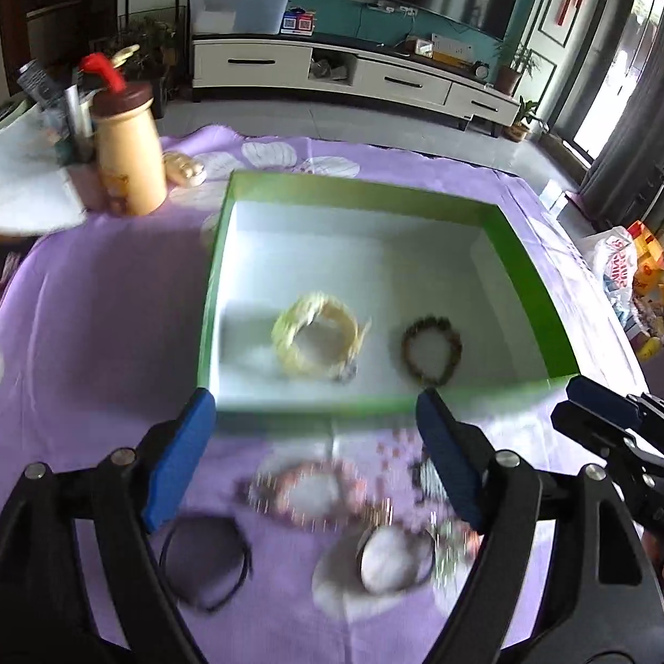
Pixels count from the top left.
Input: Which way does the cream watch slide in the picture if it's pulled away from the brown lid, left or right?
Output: Right
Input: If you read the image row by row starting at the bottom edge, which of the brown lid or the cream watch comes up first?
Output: The cream watch
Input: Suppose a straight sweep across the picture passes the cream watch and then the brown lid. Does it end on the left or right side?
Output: Left
